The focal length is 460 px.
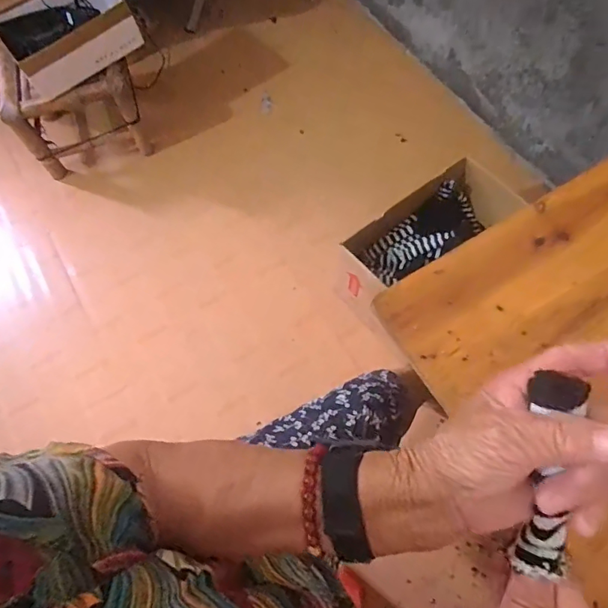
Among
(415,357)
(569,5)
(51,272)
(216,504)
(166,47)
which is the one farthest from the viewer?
(166,47)

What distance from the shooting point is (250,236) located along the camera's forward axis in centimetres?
114.7

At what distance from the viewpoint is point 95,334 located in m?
1.065

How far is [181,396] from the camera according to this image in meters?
1.036

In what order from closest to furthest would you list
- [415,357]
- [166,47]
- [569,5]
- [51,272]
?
[415,357] < [569,5] < [51,272] < [166,47]

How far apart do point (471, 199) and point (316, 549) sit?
0.949 metres

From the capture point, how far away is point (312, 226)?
3.818 ft

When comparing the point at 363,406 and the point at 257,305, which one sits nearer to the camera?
the point at 363,406

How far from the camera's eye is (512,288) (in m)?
0.618

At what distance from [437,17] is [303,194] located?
582 mm

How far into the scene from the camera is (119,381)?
3.426ft

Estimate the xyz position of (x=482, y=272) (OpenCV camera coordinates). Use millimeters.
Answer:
(234, -42, 619)

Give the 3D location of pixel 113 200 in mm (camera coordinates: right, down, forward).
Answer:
(-511, -276, 1192)

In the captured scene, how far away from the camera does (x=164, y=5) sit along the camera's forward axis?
128.5cm

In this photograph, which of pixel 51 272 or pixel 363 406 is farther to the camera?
pixel 51 272

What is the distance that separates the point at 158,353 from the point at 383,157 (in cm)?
77.2

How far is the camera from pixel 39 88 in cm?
95.2

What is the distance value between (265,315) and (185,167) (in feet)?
1.527

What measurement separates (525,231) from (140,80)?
3.498 feet

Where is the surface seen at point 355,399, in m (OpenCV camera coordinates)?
(0.070, 0.131, 0.639)

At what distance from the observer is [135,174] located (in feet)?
3.969

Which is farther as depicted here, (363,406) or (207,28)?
(207,28)

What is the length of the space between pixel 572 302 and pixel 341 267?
576mm
